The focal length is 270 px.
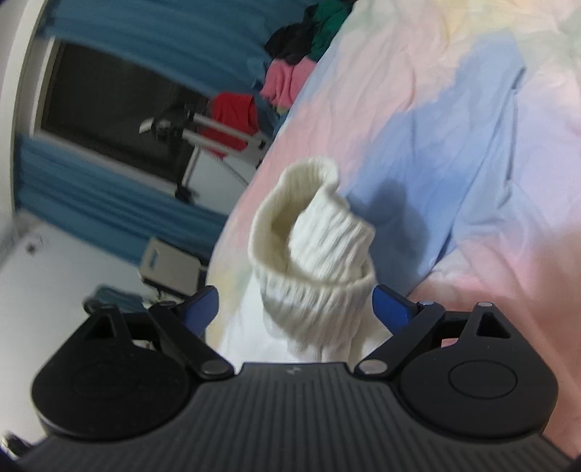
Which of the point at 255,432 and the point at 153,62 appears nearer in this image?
the point at 255,432

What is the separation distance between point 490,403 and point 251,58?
179.4 cm

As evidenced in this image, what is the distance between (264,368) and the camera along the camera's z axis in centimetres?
6.0

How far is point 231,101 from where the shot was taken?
1285 mm

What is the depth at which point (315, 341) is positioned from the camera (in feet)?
0.490

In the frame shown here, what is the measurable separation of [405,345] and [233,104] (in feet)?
4.778

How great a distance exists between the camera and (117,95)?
1481 mm

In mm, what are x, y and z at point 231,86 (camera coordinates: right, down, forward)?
(-406, -906, 1484)

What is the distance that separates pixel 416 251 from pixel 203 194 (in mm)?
1889

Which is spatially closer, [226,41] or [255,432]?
[255,432]

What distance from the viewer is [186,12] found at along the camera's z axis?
3.883 feet

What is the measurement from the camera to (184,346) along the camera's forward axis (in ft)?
0.214

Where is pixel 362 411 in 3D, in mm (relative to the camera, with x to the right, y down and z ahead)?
(14, 37, 47)

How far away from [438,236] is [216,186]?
1.854 metres

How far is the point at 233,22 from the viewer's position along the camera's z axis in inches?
50.31

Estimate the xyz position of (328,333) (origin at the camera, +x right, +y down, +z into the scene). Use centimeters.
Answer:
(1.8, 5.9, 14.9)

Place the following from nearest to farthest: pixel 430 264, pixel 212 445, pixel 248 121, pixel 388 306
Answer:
pixel 212 445
pixel 388 306
pixel 430 264
pixel 248 121

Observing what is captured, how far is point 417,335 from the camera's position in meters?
0.071

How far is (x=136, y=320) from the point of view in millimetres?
72

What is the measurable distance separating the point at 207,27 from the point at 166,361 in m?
1.850

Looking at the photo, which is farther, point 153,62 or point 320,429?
point 153,62

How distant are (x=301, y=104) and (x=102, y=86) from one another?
188.7 cm

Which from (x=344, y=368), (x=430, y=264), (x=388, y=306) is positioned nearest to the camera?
(x=344, y=368)
